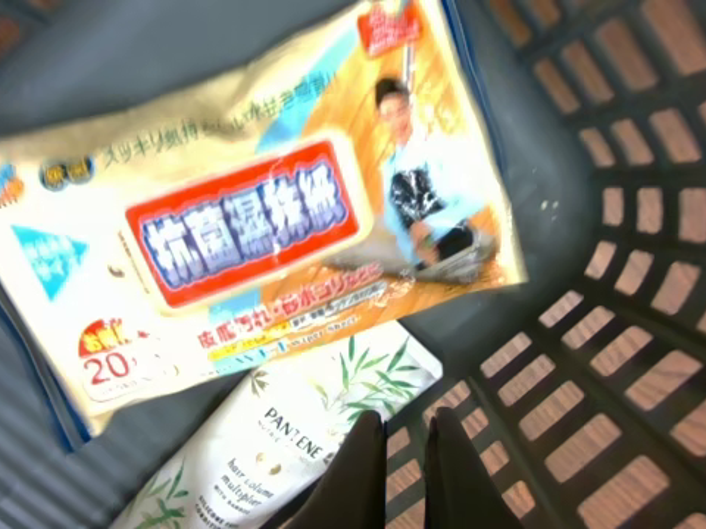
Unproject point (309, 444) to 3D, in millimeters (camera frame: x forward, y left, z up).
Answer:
(223, 20, -83)

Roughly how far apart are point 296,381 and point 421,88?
0.139 meters

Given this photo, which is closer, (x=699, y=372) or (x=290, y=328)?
(x=699, y=372)

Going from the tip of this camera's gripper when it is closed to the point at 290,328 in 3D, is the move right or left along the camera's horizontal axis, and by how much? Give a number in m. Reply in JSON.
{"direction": "left", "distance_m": 0.035}

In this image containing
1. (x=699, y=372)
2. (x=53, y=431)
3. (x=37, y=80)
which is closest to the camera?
(x=699, y=372)

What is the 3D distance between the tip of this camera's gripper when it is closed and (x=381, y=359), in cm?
13.7

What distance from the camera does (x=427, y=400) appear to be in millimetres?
235

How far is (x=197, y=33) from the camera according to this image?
0.214 metres

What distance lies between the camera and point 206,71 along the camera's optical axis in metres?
0.217

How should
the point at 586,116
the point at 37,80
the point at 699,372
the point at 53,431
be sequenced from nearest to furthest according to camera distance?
1. the point at 699,372
2. the point at 586,116
3. the point at 37,80
4. the point at 53,431

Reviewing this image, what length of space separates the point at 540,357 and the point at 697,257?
0.073m

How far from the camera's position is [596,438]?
6.01 inches

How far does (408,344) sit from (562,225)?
96mm

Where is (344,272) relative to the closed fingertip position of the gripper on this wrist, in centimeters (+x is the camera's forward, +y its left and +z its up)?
(11.3, 1.1, 3.1)

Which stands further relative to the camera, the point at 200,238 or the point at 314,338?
the point at 314,338

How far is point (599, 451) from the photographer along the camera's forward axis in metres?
0.148

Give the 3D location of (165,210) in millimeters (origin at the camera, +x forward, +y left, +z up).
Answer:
(196, 74, 21)

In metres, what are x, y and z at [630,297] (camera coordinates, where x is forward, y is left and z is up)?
(0.183, -0.112, -0.013)

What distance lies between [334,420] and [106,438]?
12.5 centimetres

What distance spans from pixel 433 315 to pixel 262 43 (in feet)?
0.492

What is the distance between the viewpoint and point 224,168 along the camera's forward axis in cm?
19.4

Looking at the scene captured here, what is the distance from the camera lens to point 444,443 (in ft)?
0.246

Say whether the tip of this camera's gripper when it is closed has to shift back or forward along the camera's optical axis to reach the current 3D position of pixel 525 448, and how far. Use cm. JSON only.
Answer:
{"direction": "forward", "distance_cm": 7.7}

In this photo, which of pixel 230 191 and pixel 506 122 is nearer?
pixel 230 191

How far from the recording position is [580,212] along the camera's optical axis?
0.725 ft

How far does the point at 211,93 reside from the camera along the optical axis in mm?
202

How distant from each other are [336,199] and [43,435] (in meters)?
0.199
